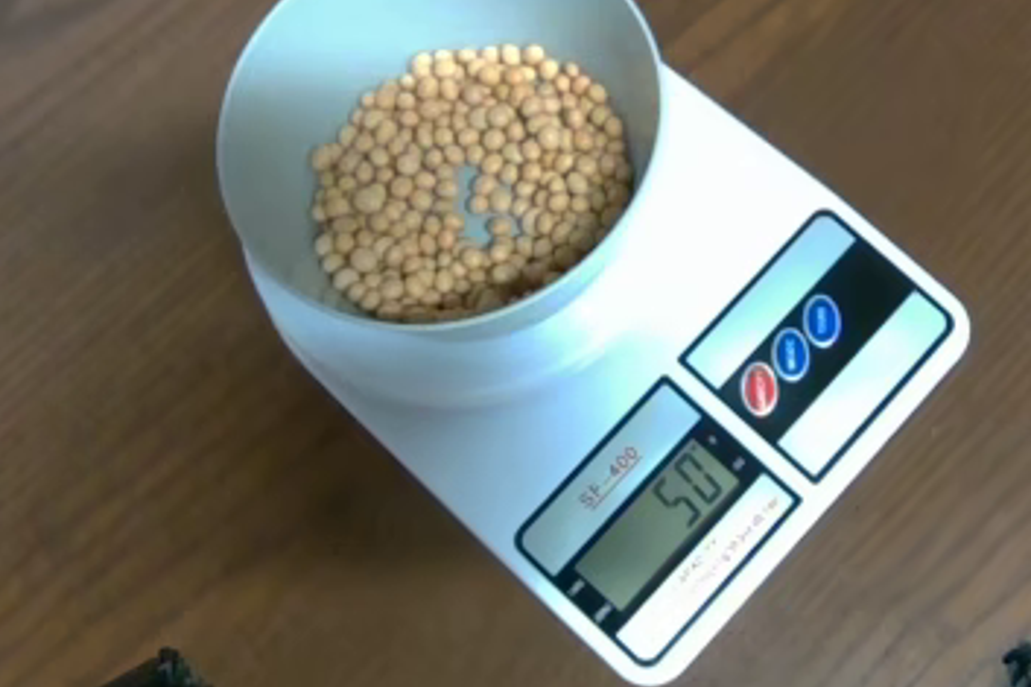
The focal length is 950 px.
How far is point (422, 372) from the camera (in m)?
0.278
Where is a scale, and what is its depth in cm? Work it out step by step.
Pixel: (641, 422)
Opposite edges: (276, 9), (818, 516)
Apparent size = √((818 - 276)² + (516 - 9)²) = 742 px
Physical size ≈ 21.4 cm
Depth = focal length × physical size / apparent size = 950 × 21.4 / 742 = 27.4 cm
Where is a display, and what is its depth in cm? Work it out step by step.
Pixel: (679, 501)
Opposite edges: (596, 590), (717, 459)
Apparent size = √((717 - 596)² + (590 - 459)²) = 178 px
Physical size ≈ 5.2 cm
Depth = focal length × physical size / apparent size = 950 × 5.2 / 178 = 27.8 cm
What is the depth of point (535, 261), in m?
0.275
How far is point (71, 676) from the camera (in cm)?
30.3
